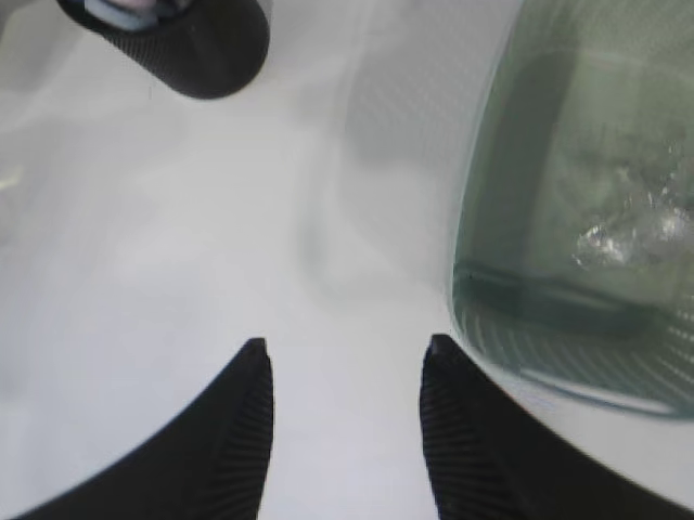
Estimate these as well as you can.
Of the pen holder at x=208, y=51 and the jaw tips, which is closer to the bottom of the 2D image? the jaw tips
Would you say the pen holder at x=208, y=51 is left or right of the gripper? left
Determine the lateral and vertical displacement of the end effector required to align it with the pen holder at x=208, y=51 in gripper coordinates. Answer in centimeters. left: 6.5 / up: 4.8
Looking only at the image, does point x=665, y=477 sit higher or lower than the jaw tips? lower
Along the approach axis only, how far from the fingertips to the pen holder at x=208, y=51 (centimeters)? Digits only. 19.1
